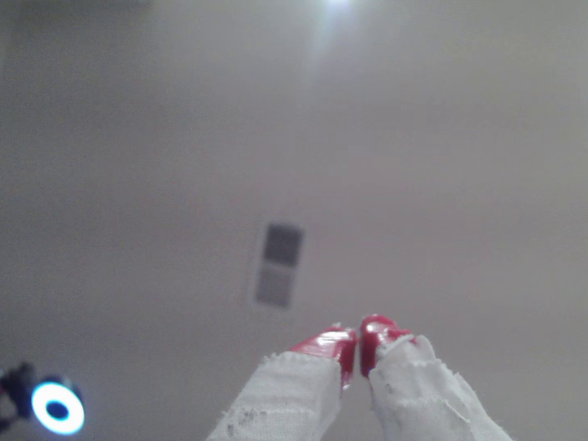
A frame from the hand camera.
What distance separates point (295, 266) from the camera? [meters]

1.23 meters

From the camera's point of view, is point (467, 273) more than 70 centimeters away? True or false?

true

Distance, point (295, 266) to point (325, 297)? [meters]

0.11 meters

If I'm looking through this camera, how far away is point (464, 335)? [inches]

46 inches

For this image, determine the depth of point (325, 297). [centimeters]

123 centimeters

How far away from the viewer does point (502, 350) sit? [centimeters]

116 centimeters

